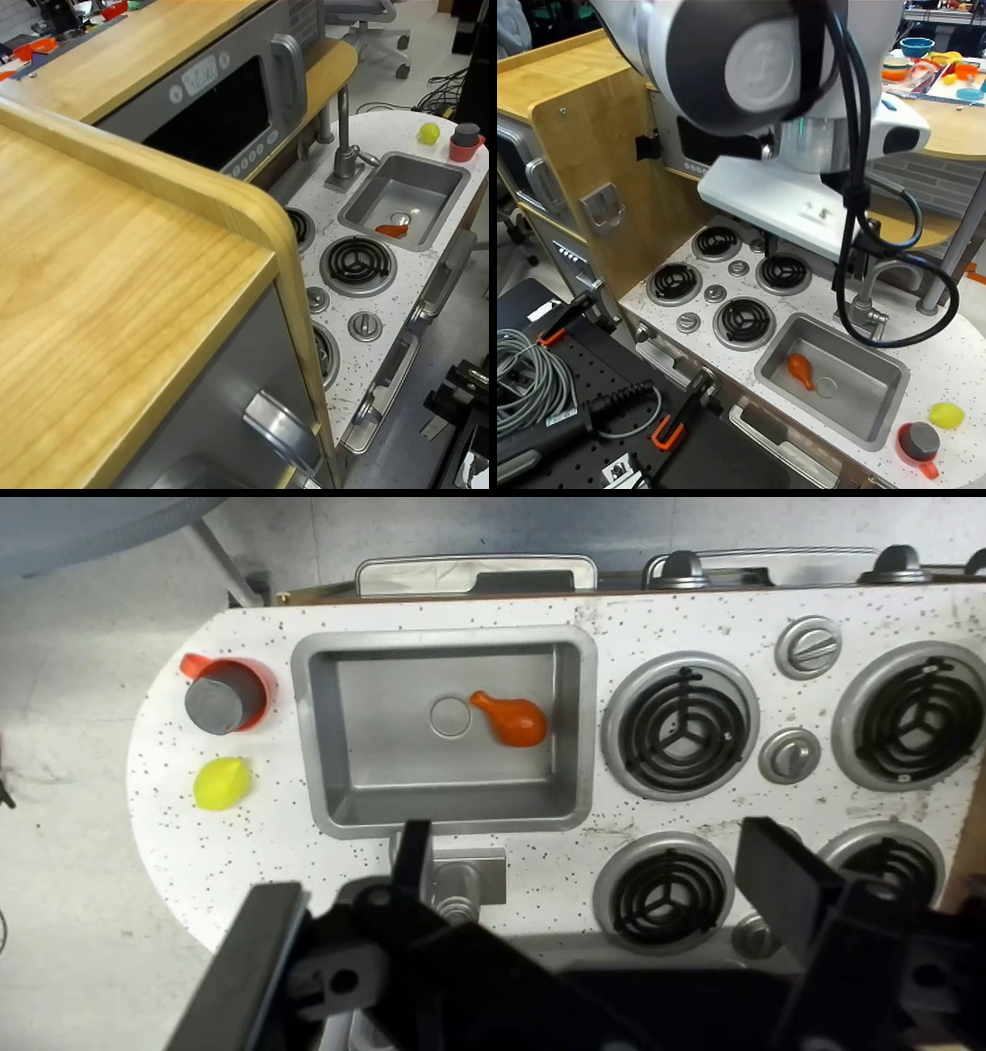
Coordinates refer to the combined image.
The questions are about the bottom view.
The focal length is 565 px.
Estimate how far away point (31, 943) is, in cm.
121.5
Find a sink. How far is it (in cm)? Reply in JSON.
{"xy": [397, 747], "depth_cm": 56.7}
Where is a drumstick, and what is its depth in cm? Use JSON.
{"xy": [516, 720], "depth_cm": 51.2}
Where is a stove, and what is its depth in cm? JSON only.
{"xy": [682, 727], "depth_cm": 45.6}
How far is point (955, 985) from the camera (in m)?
0.118
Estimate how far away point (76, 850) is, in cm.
114.0
